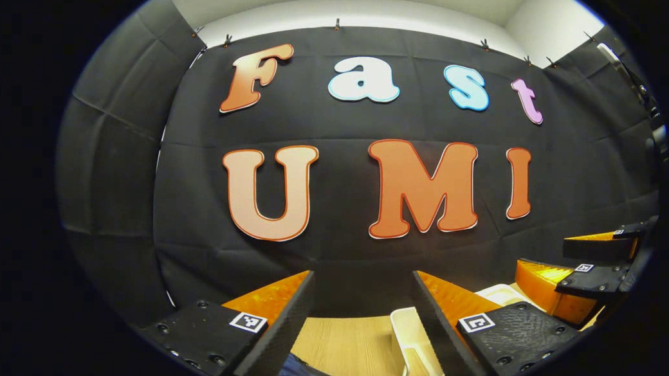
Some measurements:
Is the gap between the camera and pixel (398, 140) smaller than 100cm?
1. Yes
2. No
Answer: 1. Yes
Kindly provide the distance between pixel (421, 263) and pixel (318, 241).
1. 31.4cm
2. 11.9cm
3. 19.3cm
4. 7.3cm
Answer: 1. 31.4cm
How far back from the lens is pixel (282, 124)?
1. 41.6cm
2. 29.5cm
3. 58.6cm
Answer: 3. 58.6cm
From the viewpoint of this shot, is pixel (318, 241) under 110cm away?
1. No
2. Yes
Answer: 2. Yes
